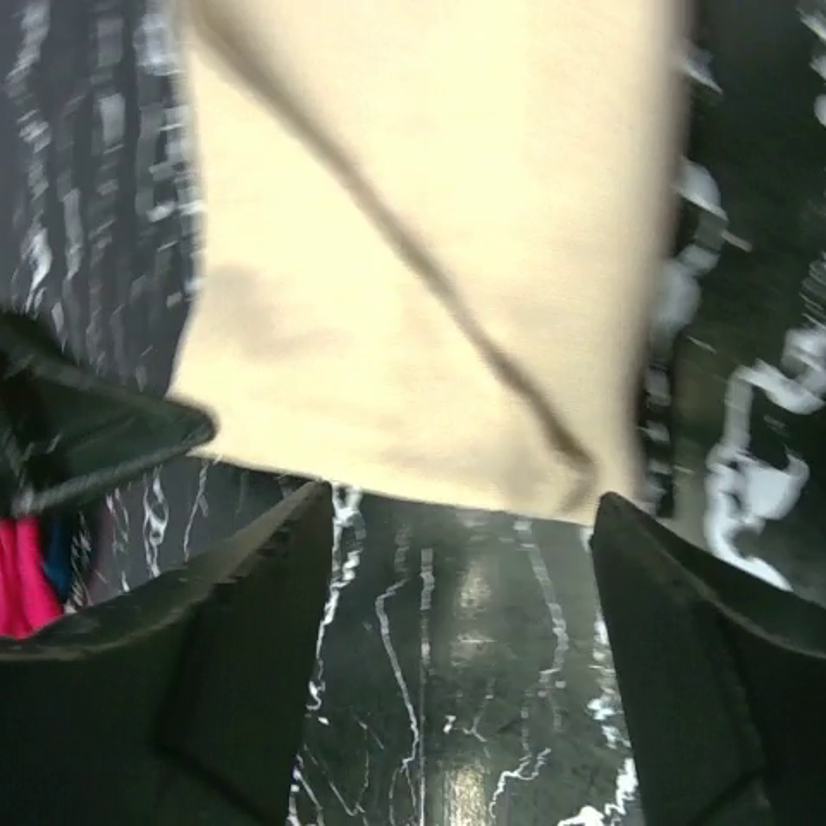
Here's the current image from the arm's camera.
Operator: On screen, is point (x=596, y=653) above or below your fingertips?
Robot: below
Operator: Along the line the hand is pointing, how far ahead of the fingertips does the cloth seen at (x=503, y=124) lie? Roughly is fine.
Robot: 5 inches
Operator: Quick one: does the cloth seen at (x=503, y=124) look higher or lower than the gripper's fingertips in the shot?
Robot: higher
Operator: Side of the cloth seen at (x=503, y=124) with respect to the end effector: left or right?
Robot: right
